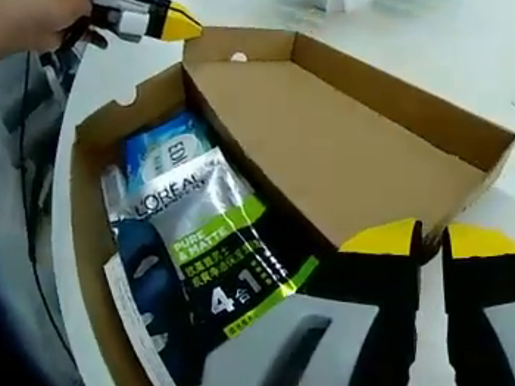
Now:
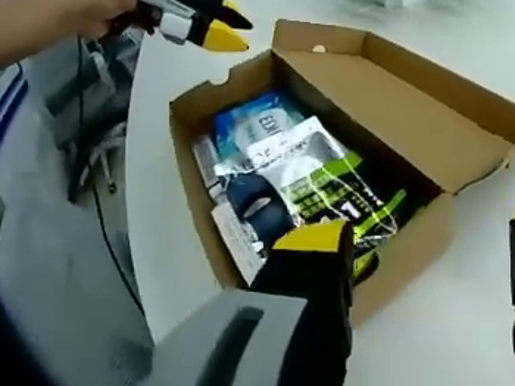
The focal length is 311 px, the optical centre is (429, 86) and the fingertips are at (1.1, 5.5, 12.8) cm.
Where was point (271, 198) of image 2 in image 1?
[159, 257]
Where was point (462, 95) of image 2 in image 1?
[410, 106]
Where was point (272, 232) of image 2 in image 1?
[160, 301]
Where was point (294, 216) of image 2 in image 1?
[184, 284]
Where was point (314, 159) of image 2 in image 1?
[213, 204]
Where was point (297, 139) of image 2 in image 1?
[197, 176]
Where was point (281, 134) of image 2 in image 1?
[183, 168]
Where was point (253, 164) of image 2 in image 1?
[147, 208]
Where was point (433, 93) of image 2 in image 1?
[373, 105]
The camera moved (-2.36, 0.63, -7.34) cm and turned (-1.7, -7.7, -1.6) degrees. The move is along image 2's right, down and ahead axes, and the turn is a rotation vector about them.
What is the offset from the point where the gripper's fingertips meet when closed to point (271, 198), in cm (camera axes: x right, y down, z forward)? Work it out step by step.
In image 1: (159, 257)
Lens distortion: too large to triangulate
Estimated depth ≈ 20.5 cm
Right of the camera ≈ -12.2 cm
Down from the camera ≈ 8.6 cm
From the fingertips = (right, down, depth) - fingertips = (-12.2, 8.6, 20.5) - (1.1, 5.5, 12.8) = (-13.3, 3.1, 7.7) cm
Would the fingertips close on that exact spot? no
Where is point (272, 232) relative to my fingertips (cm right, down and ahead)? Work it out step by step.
In image 1: (160, 301)
Lens distortion: too large to triangulate
Estimated depth ≈ 18.1 cm
Right of the camera ≈ -11.0 cm
Down from the camera ≈ 10.3 cm
From the fingertips = (right, down, depth) - fingertips = (-11.0, 10.3, 18.1) - (1.1, 5.5, 12.8) = (-12.1, 4.8, 5.3) cm
Would the fingertips close on that exact spot? no
